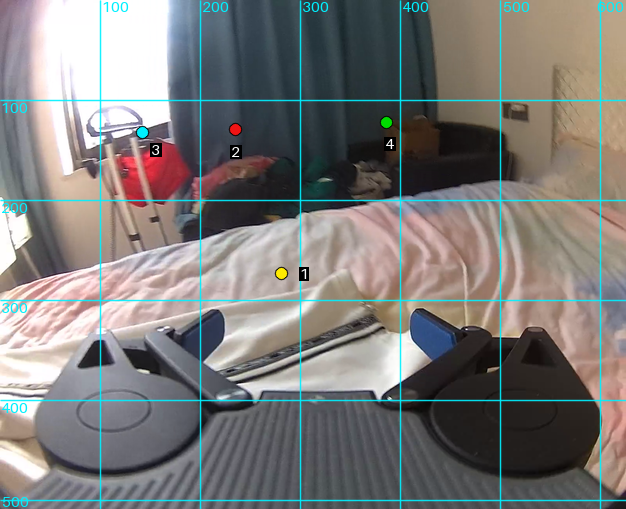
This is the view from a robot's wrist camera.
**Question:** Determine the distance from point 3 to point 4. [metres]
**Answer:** 1.43 meters

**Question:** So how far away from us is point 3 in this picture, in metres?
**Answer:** 1.41 meters

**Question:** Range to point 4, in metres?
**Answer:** 1.53 meters

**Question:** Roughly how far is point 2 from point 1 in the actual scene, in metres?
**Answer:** 1.19 meters

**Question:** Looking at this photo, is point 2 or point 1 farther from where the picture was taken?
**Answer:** point 2

